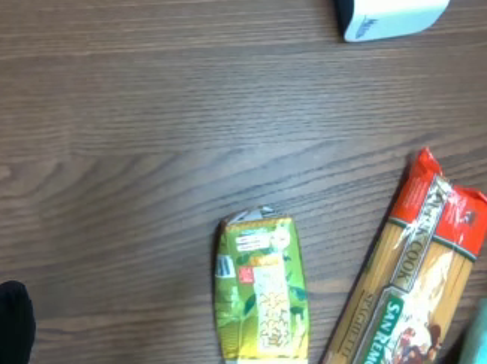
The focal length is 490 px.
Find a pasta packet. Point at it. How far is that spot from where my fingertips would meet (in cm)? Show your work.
Where the fingertips would meet: pixel (276, 310), depth ≈ 9.5 cm
Pasta packet: pixel (263, 322), depth ≈ 36.9 cm
Forward = object depth − fingertip depth = 36.9 − 9.5 = 27.4 cm
Right of the fingertips ≈ -1.3 cm
Down from the fingertips ≈ 10.7 cm
Straight-line distance = √(forward² + right² + down²) = √(27.4² + (-1.3)² + 10.7²) = 29.4 cm
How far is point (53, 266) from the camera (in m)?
0.382
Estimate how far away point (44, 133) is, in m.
0.396
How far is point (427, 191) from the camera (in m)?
0.410
